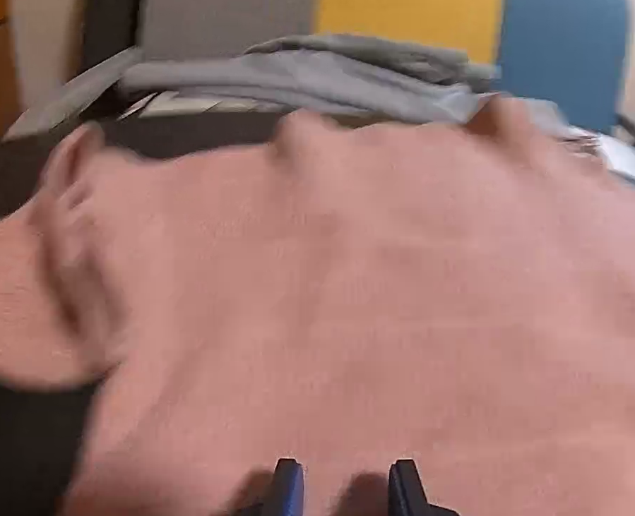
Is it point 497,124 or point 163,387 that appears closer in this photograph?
point 163,387

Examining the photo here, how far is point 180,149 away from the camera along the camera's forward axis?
0.33 meters

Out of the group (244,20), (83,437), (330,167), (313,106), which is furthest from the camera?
(244,20)

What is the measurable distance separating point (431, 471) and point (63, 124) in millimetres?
677

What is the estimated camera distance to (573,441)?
13.2 cm

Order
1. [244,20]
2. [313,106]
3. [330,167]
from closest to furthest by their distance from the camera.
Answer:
1. [330,167]
2. [313,106]
3. [244,20]

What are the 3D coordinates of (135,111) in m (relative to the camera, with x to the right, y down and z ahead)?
(-0.302, -0.261, 0.665)

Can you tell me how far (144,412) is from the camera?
13.5 centimetres

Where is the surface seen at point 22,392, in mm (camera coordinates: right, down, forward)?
(-124, 48, 145)

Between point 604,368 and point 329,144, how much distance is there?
0.22m

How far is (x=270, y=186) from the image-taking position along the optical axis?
25.4 cm

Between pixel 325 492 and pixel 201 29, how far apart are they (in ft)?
3.06

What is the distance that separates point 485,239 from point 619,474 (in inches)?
5.65

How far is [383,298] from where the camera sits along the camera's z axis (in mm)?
188

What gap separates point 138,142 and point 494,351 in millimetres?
322

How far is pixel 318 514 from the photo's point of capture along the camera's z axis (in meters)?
0.11

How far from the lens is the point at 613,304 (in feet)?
0.66

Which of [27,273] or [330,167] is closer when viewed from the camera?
[27,273]

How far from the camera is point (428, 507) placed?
0.08 m

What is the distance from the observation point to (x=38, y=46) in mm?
1005

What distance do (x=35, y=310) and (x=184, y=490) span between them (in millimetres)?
120

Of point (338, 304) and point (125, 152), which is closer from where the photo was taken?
point (338, 304)

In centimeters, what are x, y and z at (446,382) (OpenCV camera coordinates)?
(4.8, 4.6, 15.3)
